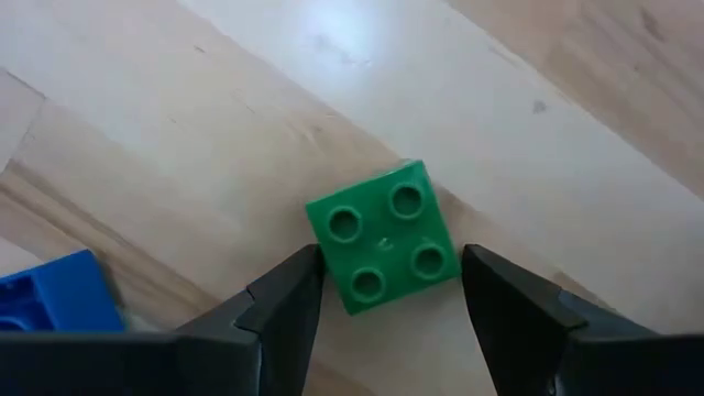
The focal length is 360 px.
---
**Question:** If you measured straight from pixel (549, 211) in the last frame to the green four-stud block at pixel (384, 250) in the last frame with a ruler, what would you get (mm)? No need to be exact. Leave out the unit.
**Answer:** 60

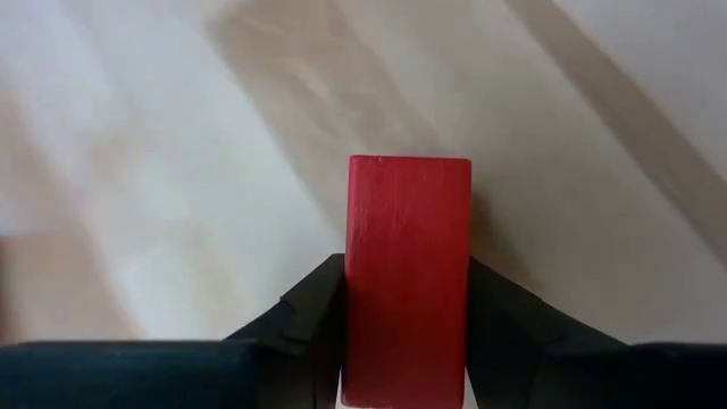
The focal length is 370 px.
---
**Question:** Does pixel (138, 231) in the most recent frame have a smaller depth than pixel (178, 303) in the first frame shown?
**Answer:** No.

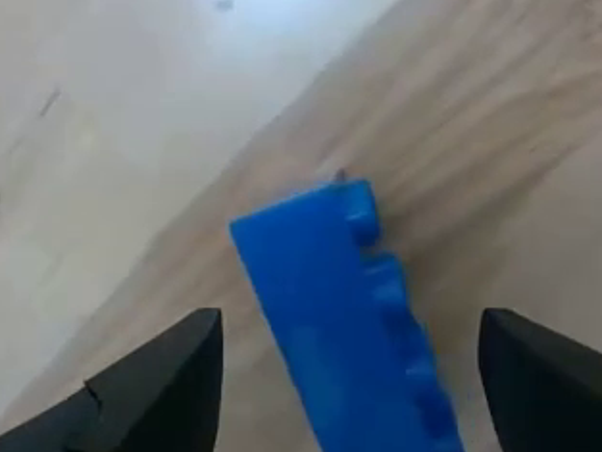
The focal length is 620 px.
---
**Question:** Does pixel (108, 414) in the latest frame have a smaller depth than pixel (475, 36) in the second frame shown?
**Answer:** Yes.

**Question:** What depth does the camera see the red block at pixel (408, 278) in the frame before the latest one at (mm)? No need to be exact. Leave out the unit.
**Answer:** 81

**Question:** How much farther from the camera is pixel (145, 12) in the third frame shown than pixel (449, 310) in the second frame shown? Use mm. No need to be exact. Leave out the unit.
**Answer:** 44

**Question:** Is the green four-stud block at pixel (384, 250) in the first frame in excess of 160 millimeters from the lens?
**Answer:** No.

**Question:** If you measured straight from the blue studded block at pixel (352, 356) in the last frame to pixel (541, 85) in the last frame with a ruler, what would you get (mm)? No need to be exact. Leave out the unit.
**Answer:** 65

